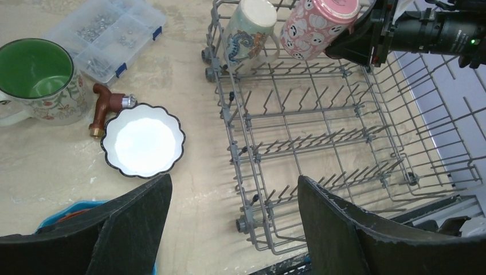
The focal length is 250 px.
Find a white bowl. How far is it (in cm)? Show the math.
Location: (144, 137)
Opposite edges: (105, 154), (180, 128)
Size in pixels = sqrt((180 - 105)^2 + (154 - 128)^2) = 79 px
Actual size: about 13.5 cm
Distance = focal length * actual size / size in pixels = 250 * 13.5 / 79 = 42.7 cm
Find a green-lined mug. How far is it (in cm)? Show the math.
Location: (43, 83)
Opposite edges: (46, 40), (46, 122)
Size in pixels = 122 - 40 = 82 px
Actual size: about 13.2 cm
Distance = focal length * actual size / size in pixels = 250 * 13.2 / 82 = 40.2 cm
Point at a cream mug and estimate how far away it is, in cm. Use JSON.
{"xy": [249, 30], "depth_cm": 43.4}
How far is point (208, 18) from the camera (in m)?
0.62
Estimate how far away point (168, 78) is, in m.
0.54
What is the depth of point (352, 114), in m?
0.66
